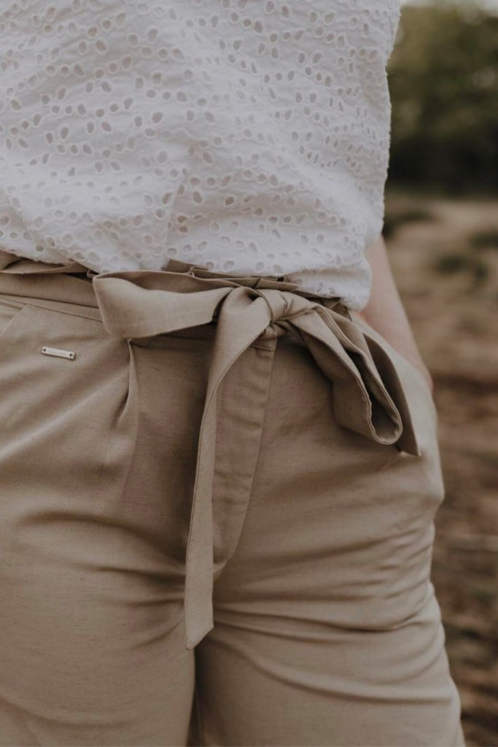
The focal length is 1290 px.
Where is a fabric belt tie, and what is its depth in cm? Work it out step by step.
Pixel: (232, 339)
Edges: (212, 626), (221, 279)
Span in the image = √((221 − 212)² + (626 − 279)²) = 347 px
Actual span ≈ 27.0 cm
Distance = focal length × actual span ÷ span in the image = 1290 × 27.0 ÷ 347 = 100.4 cm
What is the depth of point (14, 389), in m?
1.011
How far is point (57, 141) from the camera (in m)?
1.004
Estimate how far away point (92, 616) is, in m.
0.992
